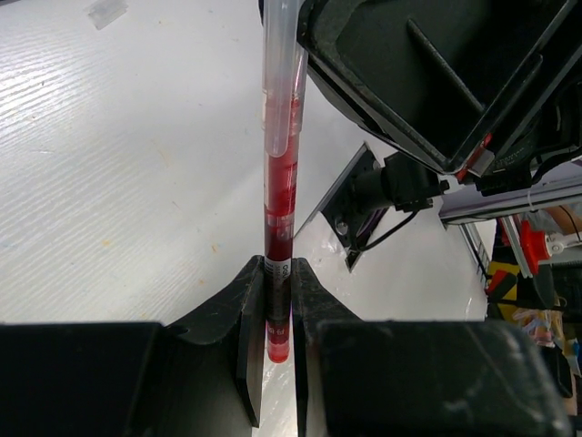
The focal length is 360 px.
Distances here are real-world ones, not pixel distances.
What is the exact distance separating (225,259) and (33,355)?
35.2 cm

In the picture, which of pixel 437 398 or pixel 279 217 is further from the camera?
pixel 279 217

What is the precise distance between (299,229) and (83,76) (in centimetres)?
29.0

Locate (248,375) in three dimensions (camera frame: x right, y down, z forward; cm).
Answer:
(-1.1, 3.6, 8.5)

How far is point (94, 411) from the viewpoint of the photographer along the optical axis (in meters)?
0.030

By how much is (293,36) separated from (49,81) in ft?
0.964

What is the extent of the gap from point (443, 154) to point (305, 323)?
82 mm

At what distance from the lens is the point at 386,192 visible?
1.703ft

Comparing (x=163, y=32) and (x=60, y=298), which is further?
(x=163, y=32)

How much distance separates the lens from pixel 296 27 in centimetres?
8.0

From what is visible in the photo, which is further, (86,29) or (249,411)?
(86,29)

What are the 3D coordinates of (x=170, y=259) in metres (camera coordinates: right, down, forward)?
(-0.116, 0.034, 0.334)

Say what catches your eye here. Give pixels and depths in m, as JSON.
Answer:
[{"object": "red pen", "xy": [280, 172], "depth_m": 0.100}]

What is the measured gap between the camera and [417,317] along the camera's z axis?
675 millimetres

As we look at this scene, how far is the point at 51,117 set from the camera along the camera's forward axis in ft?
0.924

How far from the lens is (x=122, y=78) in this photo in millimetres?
331

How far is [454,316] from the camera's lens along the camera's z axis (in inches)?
31.73

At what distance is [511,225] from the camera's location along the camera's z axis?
1.279 metres
